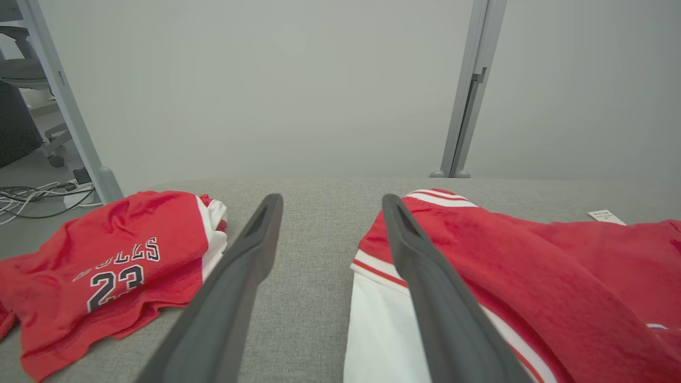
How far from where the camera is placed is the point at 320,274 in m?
0.232

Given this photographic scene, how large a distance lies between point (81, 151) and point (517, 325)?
108.5 cm

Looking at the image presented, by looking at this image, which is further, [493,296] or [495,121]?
[495,121]

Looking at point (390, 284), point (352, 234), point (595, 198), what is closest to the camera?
point (390, 284)

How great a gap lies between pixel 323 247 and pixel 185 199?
0.151m

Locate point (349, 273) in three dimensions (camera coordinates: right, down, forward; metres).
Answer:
(0.009, 0.079, 0.232)

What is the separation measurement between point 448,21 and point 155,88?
697mm

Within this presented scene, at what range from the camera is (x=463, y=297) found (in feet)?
0.209

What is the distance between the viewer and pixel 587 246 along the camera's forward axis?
23.3cm

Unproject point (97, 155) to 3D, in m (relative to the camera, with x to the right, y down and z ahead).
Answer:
(-0.701, -0.089, 0.728)

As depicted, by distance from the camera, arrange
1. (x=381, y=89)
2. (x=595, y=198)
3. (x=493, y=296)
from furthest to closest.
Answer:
1. (x=381, y=89)
2. (x=595, y=198)
3. (x=493, y=296)

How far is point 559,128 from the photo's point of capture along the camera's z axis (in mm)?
638

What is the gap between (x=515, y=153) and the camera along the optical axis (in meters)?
0.678

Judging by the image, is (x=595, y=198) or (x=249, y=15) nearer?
(x=595, y=198)

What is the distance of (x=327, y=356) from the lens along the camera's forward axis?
172mm

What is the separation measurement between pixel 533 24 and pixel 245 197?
676 millimetres

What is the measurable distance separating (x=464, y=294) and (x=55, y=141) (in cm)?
211.8

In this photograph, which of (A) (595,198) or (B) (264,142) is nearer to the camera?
(A) (595,198)

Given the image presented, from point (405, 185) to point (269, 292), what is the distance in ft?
0.820

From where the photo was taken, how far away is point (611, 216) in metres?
0.302

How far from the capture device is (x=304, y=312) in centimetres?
20.0

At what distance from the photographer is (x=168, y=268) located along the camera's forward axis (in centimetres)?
21.3

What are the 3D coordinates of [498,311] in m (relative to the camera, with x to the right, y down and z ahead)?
(0.095, 0.076, 0.153)
